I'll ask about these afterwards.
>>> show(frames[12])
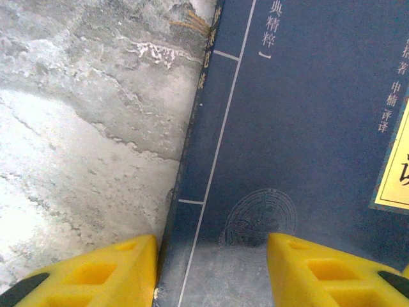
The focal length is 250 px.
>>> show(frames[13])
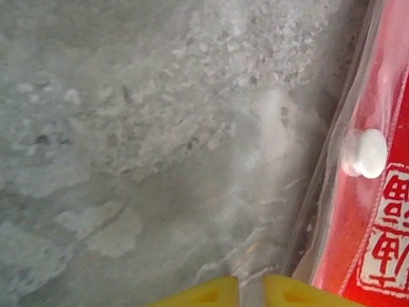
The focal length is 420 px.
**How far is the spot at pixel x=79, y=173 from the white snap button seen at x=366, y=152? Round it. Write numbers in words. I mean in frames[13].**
Seven centimetres

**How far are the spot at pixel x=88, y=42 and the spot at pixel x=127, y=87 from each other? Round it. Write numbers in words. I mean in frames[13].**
One centimetre

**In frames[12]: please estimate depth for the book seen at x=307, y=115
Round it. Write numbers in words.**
Nine centimetres

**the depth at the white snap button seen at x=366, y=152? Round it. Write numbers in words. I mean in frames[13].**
Ten centimetres

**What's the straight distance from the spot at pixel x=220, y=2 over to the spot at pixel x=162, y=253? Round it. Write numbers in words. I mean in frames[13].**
Six centimetres

